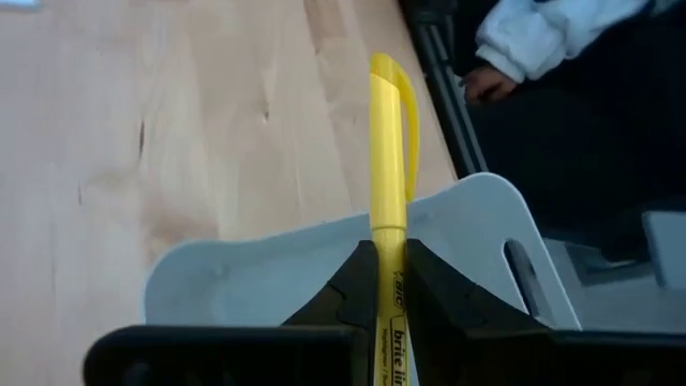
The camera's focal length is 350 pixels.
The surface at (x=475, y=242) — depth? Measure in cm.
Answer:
24.6 centimeters.
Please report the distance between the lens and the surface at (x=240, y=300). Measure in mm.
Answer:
220 millimeters.
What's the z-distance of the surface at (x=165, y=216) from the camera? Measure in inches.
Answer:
9.3 inches.
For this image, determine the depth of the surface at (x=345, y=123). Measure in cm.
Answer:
28.9 centimeters.
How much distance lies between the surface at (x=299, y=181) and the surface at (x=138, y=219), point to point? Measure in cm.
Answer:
11.2 centimeters.
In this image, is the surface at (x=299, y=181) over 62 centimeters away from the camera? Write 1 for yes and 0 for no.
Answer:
0
